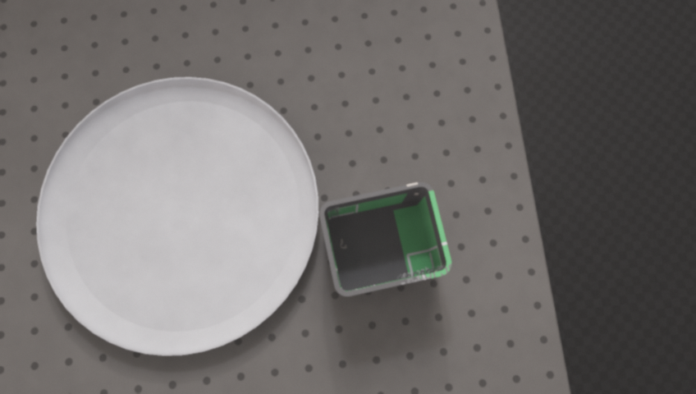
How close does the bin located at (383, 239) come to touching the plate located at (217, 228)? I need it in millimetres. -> 5mm
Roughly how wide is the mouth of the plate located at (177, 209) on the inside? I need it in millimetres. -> 252mm
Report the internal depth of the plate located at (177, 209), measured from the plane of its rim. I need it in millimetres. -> 14mm
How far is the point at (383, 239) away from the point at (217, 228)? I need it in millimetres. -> 155mm
